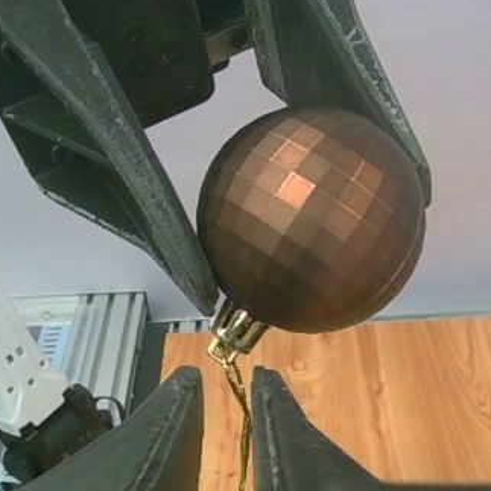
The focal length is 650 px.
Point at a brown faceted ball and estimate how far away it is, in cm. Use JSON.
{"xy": [312, 225], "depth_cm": 11.9}
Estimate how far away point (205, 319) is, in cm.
89.4
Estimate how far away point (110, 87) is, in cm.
13.4
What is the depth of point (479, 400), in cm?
73.7
